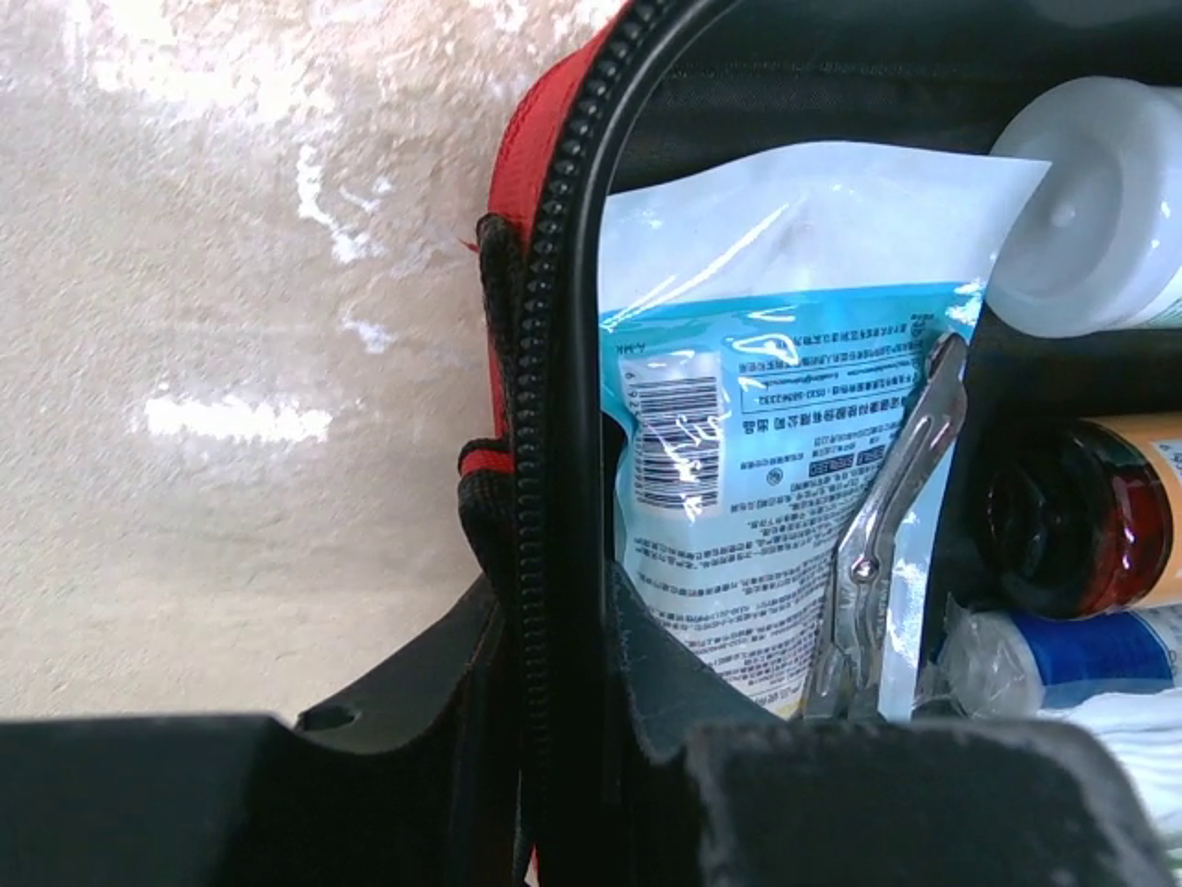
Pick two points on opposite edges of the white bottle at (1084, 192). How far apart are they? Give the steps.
Real size ~ 4.7 cm
Endpoints: (1084, 80), (1084, 333)
Apparent size = 333 - 80 = 253 px
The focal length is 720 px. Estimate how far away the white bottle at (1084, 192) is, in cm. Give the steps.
Distance = focal length * real size / apparent size = 720 * 4.7 / 253 = 13.4 cm
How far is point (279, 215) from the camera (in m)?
0.136
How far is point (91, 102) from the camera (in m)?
0.124
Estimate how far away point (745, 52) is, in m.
0.128
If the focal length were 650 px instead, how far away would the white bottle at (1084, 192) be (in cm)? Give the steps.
Distance = focal length * real size / apparent size = 650 * 4.7 / 253 = 12.1 cm
